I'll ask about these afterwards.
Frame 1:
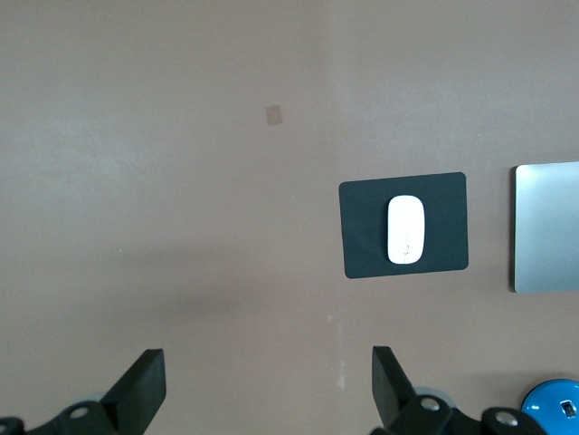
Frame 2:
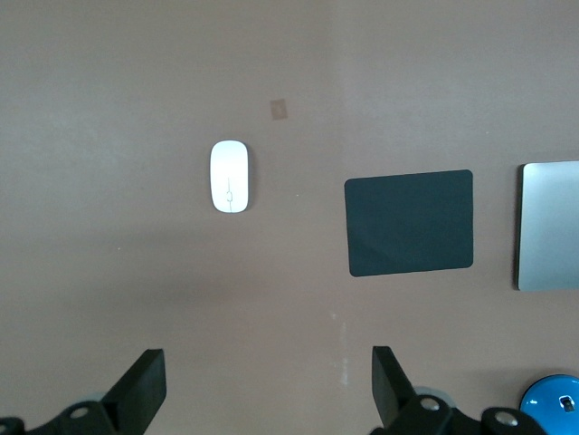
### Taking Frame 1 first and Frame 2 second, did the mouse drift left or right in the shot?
left

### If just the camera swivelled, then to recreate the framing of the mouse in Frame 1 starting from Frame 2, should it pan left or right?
left

